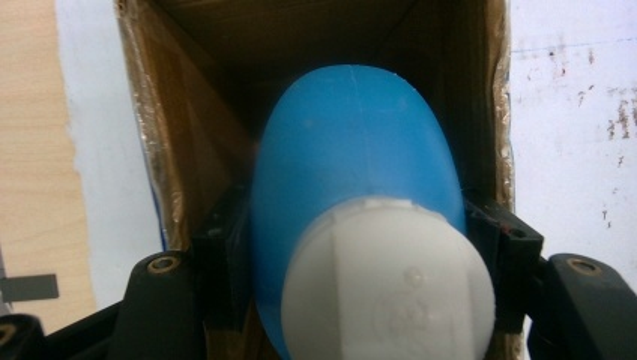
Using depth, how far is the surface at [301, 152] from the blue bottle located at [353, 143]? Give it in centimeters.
About 1.2 centimetres
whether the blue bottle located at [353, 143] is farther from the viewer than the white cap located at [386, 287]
Yes
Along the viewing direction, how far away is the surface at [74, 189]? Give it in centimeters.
About 26.5 centimetres
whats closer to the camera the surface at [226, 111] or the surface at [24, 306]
The surface at [226, 111]
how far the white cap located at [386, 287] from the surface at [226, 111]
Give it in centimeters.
About 13.9 centimetres
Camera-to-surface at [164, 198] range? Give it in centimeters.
About 8.7 centimetres
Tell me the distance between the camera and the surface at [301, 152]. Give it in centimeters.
About 7.6 centimetres
